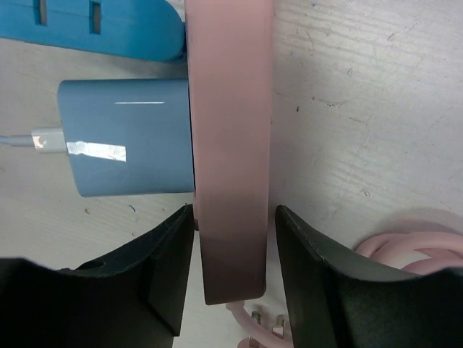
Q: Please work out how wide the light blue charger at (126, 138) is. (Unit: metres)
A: 0.047 m
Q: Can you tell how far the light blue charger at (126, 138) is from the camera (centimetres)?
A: 10.5 cm
